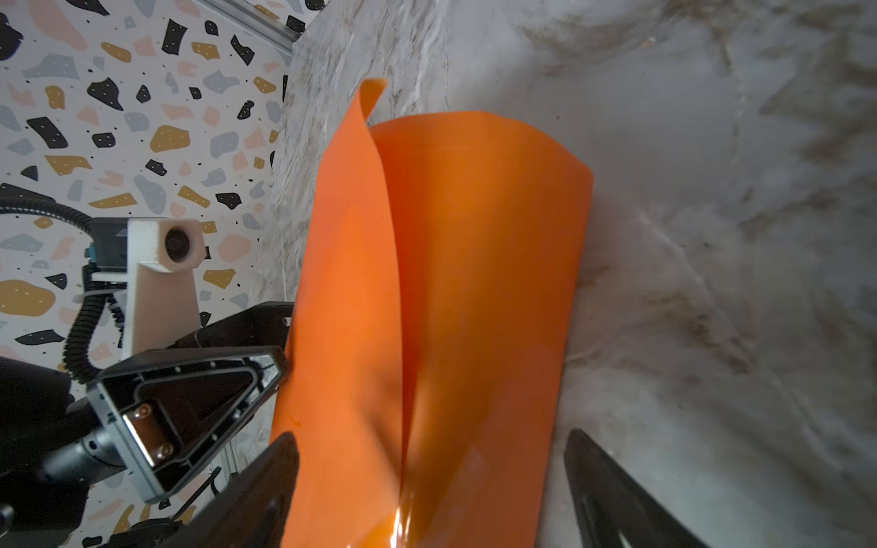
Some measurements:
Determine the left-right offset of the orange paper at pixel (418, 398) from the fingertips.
5 millimetres to the left
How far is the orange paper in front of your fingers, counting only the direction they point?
~6 millimetres
